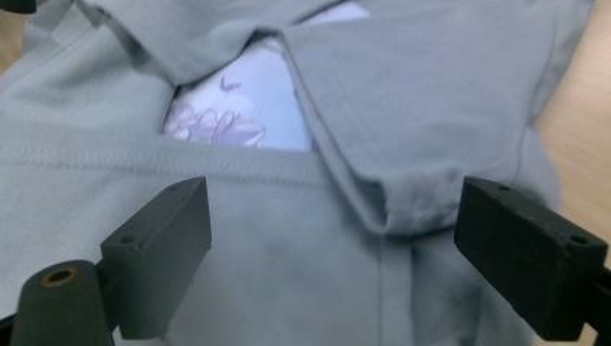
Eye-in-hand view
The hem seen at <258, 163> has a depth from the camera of fourteen centimetres.
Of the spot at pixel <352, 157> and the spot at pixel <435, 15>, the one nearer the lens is the spot at pixel <352, 157>.
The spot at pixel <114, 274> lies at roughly six centimetres from the camera.
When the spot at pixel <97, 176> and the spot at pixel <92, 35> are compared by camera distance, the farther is the spot at pixel <92, 35>.
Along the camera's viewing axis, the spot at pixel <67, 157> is twelve centimetres out.
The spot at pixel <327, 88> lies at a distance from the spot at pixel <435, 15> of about ten centimetres.
